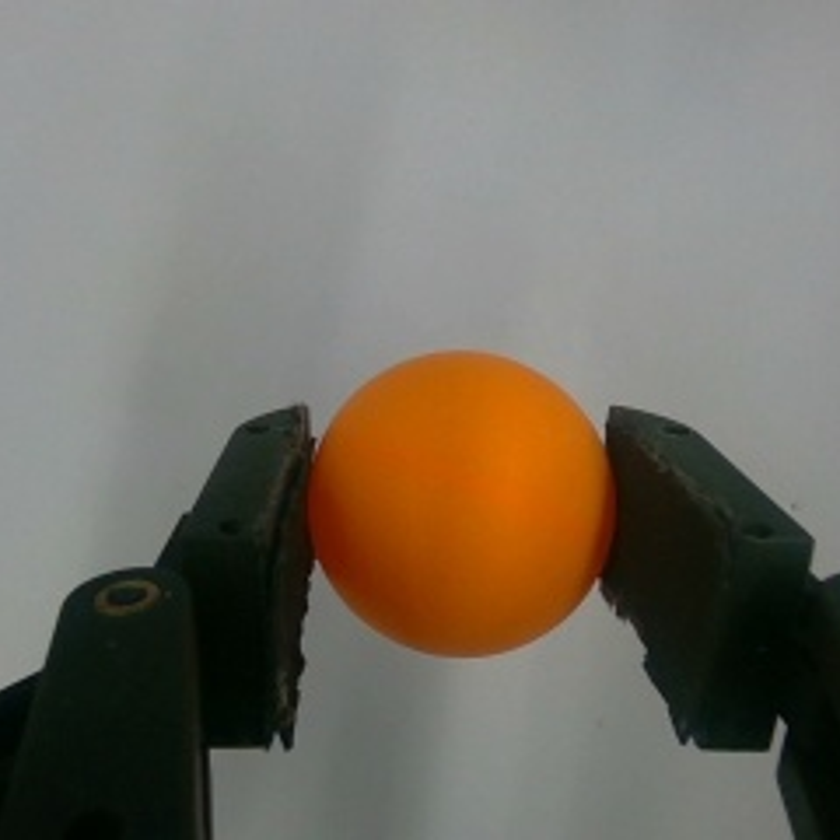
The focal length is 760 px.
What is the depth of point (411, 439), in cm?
7.9
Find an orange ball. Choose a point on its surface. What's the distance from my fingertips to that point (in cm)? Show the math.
Where the fingertips would meet: pixel (456, 470), depth ≈ 11.4 cm
Orange ball: pixel (460, 481), depth ≈ 7.6 cm
Ahead = object depth - fingertip depth = 7.6 - 11.4 = -3.8 cm
Right of the fingertips ≈ -0.3 cm
Down from the fingertips ≈ -0.1 cm
Total distance = sqrt(ahead^2 + right^2 + down^2) = sqrt((-3.8)^2 + (-0.3)^2 + (-0.1)^2) = 3.8 cm
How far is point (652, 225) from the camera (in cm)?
21.2
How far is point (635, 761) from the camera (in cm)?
19.0
